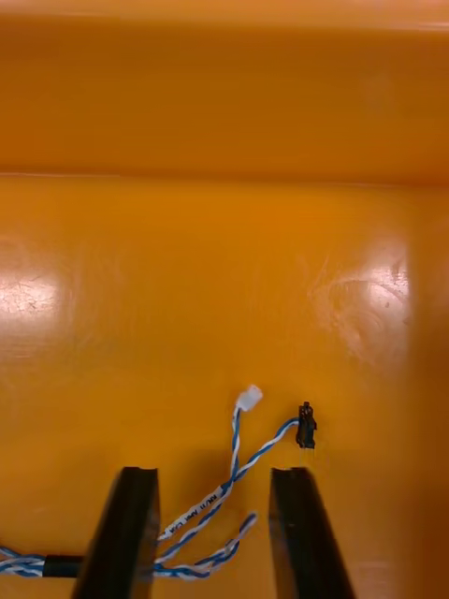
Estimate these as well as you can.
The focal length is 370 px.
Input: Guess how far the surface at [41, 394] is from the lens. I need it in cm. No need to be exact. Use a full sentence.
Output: From where the picture was taken, the surface at [41, 394] is about 13 cm away.
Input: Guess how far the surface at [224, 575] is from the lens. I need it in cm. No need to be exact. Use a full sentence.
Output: From where the picture was taken, the surface at [224, 575] is about 12 cm away.
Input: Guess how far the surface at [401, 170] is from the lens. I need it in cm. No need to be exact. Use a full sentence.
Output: From where the picture was taken, the surface at [401, 170] is about 13 cm away.
